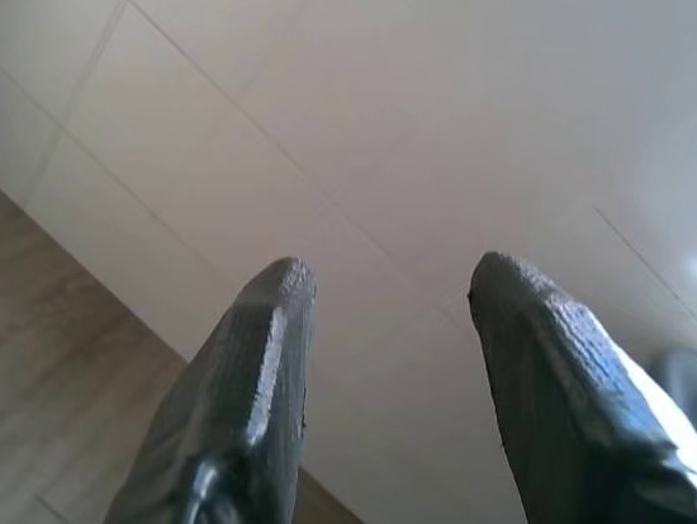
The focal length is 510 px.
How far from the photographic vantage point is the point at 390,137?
2.046ft

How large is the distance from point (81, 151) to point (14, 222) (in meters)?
0.199

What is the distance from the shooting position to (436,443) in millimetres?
847

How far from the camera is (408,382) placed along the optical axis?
808 millimetres

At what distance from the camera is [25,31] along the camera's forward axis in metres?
0.740

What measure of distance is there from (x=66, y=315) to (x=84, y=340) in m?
0.052

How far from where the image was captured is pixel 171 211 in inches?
31.23

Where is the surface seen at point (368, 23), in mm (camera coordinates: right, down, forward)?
(22, -270, 568)

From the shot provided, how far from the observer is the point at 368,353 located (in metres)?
0.806

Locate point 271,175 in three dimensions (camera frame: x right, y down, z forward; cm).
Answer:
(-10.6, -12.0, 70.7)

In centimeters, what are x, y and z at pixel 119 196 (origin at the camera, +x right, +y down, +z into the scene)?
(-36.3, -10.5, 81.1)

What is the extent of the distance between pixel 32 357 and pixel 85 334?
82mm

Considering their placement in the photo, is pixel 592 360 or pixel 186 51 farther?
pixel 186 51

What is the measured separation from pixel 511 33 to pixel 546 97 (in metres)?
0.078

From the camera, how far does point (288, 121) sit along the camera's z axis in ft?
2.151

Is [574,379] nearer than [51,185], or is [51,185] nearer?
[574,379]

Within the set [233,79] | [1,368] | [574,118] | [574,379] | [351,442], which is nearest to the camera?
[574,379]

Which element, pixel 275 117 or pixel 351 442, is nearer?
pixel 275 117

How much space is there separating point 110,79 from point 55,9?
119 mm

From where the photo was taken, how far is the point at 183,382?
0.066 meters

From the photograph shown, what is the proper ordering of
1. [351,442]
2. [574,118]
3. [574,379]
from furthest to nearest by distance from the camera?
[351,442]
[574,118]
[574,379]

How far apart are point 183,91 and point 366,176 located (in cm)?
27.8

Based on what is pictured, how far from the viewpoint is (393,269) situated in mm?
718
